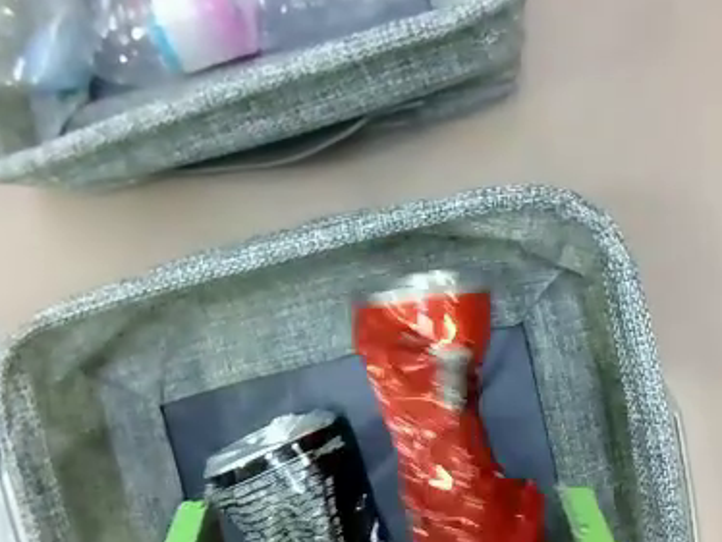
**Question:** Pick the farther one: the spot at pixel (278, 340) or the basket seen at (311, 257).
**Answer:** spot at pixel (278, 340)

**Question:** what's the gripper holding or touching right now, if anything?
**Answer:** Looks like the crushed red can

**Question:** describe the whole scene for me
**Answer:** Two gray woven fabric bins sit on a light beige surface. The nearer one has a crumpled red can and a dented black can in or over it, with green gripper tips at the bottom edge of the frame. The bin at the top left holds clear plastic items that look like bottles, one with a pink, white and blue label.

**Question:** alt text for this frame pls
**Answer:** Wrist-camera view of two crushed cans, one red and one black, at a gray fabric bin, with a second bin of clear plastic items behind.

